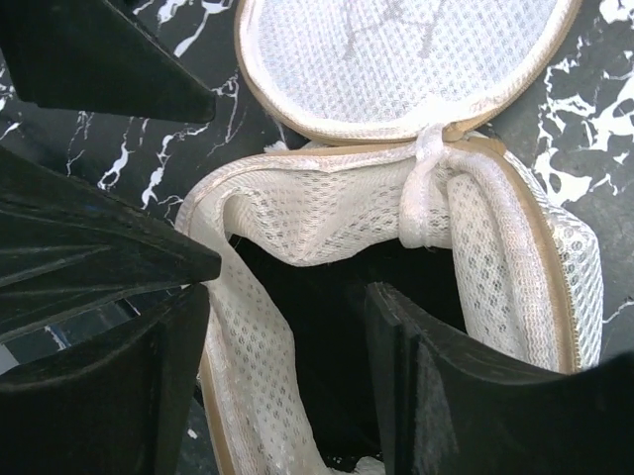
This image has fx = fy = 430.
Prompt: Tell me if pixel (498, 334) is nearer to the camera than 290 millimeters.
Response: Yes.

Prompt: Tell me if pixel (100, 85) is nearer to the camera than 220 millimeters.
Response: Yes.

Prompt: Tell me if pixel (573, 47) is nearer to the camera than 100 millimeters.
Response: No.

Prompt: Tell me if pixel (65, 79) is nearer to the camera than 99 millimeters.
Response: No.

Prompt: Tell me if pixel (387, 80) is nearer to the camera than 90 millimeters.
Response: No.

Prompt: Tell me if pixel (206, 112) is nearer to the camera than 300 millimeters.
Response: Yes.

